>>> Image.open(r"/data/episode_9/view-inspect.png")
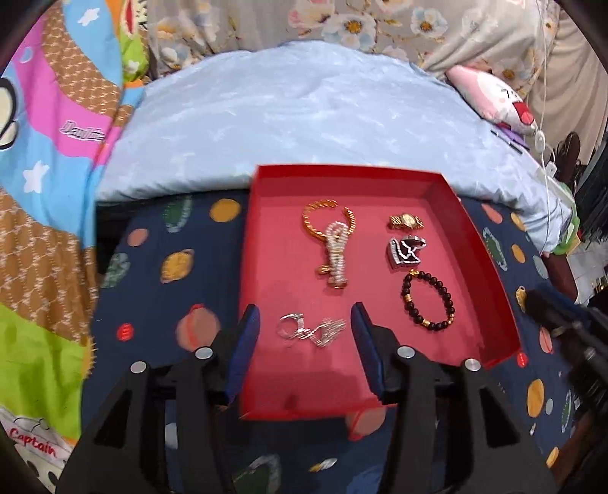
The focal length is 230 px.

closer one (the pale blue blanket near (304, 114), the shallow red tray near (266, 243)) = The shallow red tray.
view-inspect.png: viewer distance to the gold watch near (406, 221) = 10.2 inches.
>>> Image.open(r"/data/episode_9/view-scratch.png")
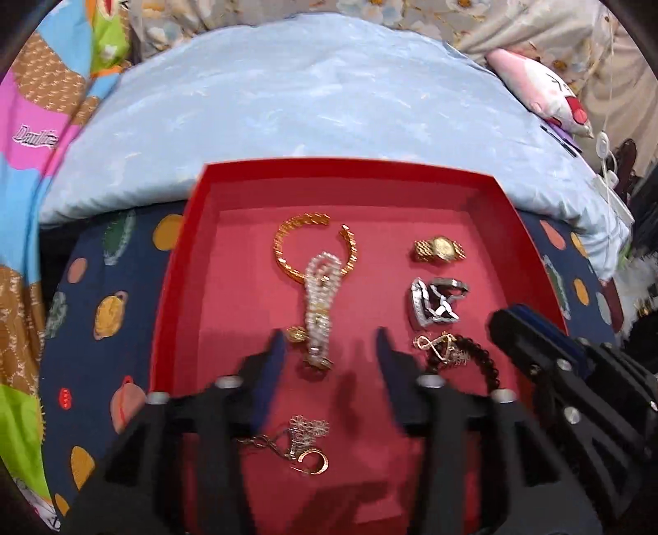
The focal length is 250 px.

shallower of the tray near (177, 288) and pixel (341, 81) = The tray near (177, 288).
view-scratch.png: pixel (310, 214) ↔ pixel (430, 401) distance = 6.1 inches.
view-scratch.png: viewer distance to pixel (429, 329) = 6.2 inches.
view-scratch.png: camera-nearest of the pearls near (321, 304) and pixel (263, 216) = The pearls near (321, 304).
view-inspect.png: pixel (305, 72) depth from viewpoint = 21.6 inches.
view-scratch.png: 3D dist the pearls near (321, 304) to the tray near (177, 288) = 3.3 inches.
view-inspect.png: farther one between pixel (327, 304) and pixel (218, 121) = Pixel (218, 121).
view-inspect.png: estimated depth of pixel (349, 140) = 12.4 inches.
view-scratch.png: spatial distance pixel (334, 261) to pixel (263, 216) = 2.9 inches.
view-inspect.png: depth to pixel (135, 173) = 10.0 inches.
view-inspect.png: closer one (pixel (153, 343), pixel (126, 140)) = Pixel (153, 343).
